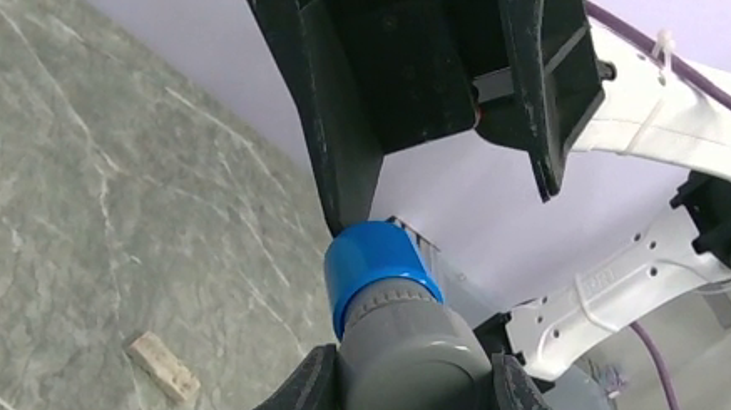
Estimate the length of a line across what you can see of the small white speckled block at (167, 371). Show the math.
Actual span ≈ 5.7 cm
Endpoints: (135, 339), (193, 397)
Span in the image = sqrt((193 - 135)^2 + (397 - 339)^2) = 82 px
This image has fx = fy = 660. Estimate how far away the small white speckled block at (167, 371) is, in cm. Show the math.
Distance = focal length * actual span / span in the image = 660 * 5.7 / 82 = 45.9 cm
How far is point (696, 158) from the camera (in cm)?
40.6
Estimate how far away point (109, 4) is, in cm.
63.5
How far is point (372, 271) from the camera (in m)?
0.16
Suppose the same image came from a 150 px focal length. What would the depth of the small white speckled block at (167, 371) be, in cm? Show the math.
Distance = focal length * actual span / span in the image = 150 * 5.7 / 82 = 10.4 cm
